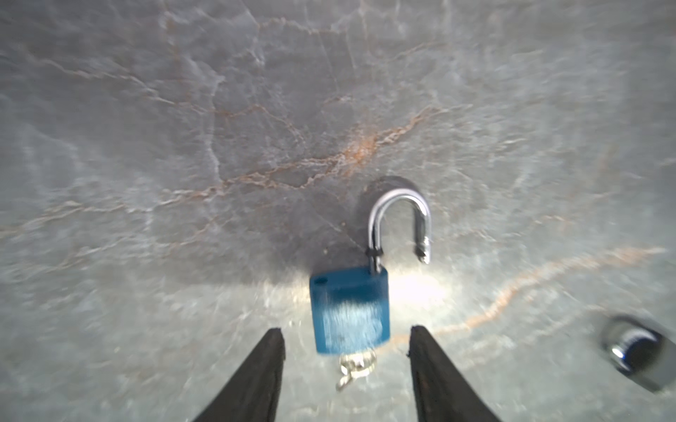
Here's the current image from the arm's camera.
Between pixel column 567, row 230 and pixel column 186, row 126, the one that comes first in depth is pixel column 186, row 126.
The range from the camera to the shackle at pixel column 375, row 228 is 11.3cm.
The distance from the camera to pixel column 597, row 71 is 10.8cm.
Measured from the camera, pixel column 476, row 267 is 12.7cm away.
Pixel column 597, row 71 and the shackle at pixel column 375, row 228 sit about 12.1cm from each other.
Measured from the camera, pixel column 335, row 249 is 11.7cm away.
